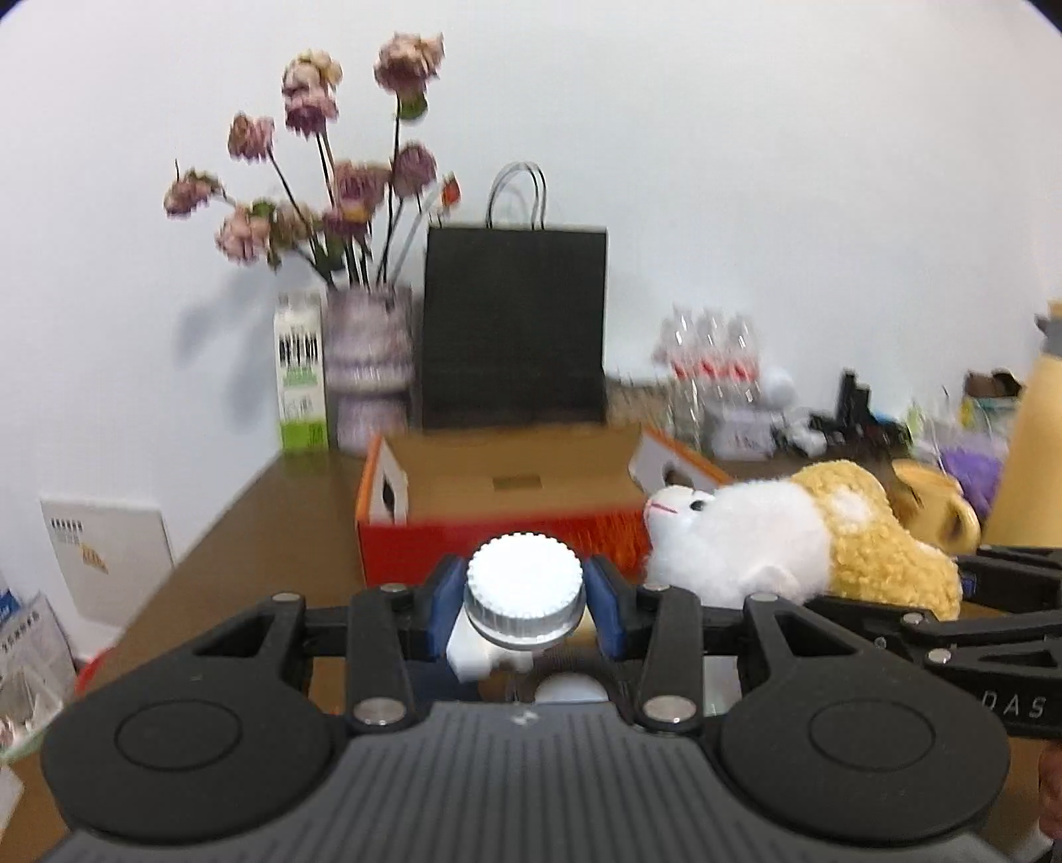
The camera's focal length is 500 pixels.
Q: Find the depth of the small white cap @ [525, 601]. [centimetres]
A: It's 13 cm away.
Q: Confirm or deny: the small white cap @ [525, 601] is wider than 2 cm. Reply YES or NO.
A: YES
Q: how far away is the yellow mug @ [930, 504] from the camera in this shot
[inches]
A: The depth is 16 in.
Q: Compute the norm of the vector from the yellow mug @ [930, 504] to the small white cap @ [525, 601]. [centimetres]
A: About 52 cm, straight-line.
